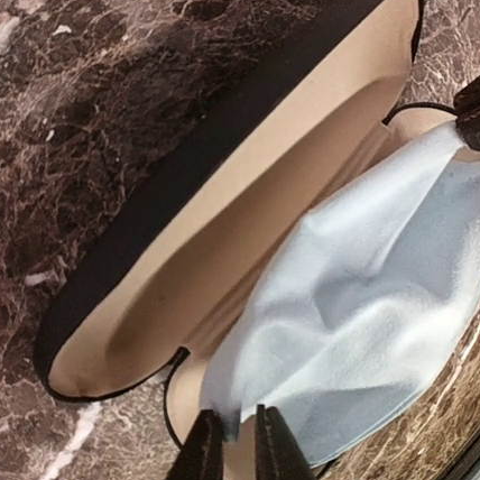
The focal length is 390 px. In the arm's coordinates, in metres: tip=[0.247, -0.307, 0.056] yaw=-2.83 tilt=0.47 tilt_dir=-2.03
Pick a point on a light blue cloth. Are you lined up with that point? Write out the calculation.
Light blue cloth: at (363, 304)
Where the gripper would land: (208, 374)
Error right in the picture: about 0.034 m
Error up in the picture: about 0.029 m
Picture right, in the arm's axes = (cos(yaw), sin(yaw)) = (cos(-2.83), sin(-2.83)) = (-0.952, -0.307)
Picture up, in the arm's axes = (-sin(yaw), cos(yaw)) = (0.307, -0.952)
Move = error right * picture right + error up * picture up = 0.034 * (-0.952, -0.307) + 0.029 * (0.307, -0.952) = (-0.023, -0.038) m
Target = tip + move = (0.247, -0.307) + (-0.023, -0.038) = (0.224, -0.345) m
Length of the move = sqrt((-0.023)^2 + (-0.038)^2) = 0.044 m
Lined up (within 0.02 m)? 0.044 >= 0.02, so no
